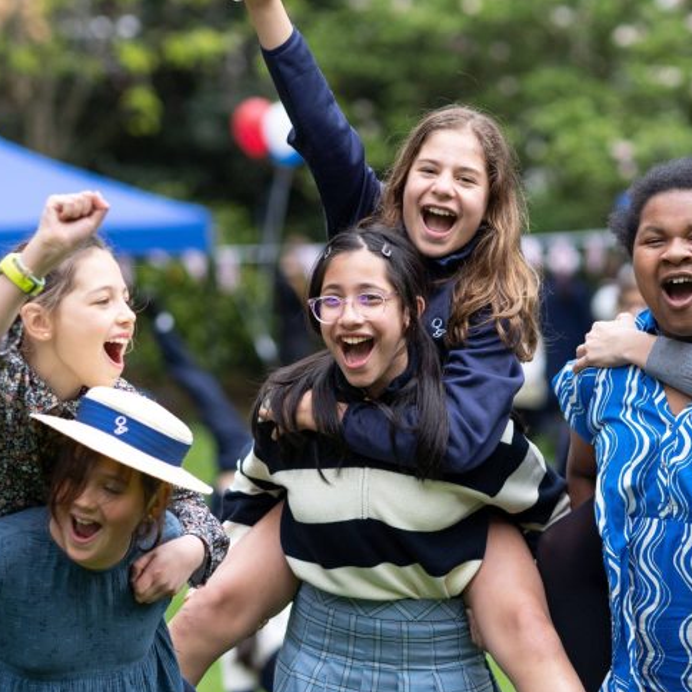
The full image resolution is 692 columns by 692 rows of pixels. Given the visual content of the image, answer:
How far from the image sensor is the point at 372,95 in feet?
66.5

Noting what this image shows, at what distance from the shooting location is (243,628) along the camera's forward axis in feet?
11.1

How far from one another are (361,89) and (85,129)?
4757mm

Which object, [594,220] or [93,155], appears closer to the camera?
[594,220]

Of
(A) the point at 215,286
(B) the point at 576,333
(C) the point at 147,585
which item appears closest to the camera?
(C) the point at 147,585

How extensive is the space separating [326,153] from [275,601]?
3.42 feet

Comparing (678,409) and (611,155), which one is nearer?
(678,409)

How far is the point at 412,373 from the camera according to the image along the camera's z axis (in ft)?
10.5

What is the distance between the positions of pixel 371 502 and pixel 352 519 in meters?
0.05

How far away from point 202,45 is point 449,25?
3282mm

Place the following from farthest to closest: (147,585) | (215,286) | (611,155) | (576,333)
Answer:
(215,286)
(611,155)
(576,333)
(147,585)

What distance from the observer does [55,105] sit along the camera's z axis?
21697 millimetres

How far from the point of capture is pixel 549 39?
62.7 ft

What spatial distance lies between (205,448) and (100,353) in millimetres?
12279

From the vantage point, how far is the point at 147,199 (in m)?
13.2

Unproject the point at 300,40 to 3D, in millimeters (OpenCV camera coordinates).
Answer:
(-105, -714, 3453)

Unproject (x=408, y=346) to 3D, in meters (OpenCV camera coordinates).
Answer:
(0.14, 0.00, 3.23)

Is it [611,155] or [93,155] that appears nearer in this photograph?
[611,155]

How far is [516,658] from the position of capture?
123 inches

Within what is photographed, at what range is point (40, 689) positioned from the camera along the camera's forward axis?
2857 millimetres

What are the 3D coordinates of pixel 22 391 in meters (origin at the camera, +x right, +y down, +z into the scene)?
(-0.62, 0.09, 2.82)

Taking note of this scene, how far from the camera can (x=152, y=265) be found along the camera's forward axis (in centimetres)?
2019

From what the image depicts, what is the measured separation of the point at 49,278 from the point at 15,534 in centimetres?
52
